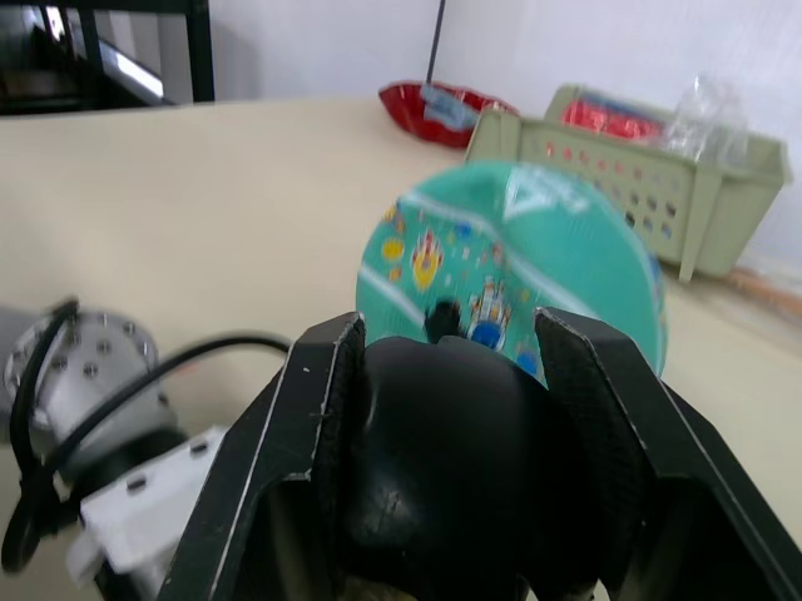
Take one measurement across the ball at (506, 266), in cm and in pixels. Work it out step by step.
Real span ≈ 16.0 cm
Opposite edges: (371, 235), (663, 302)
Apparent span = √((663 - 371)² + (302 - 235)²) = 300 px
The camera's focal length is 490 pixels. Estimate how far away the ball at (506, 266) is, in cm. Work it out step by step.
Depth = focal length × real span / apparent span = 490 × 16.0 / 300 = 26.1 cm
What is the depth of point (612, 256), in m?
0.22
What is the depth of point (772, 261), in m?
0.51
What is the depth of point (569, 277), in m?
0.22
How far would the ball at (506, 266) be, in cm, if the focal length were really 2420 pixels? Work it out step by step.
Depth = focal length × real span / apparent span = 2420 × 16.0 / 300 = 129.1 cm
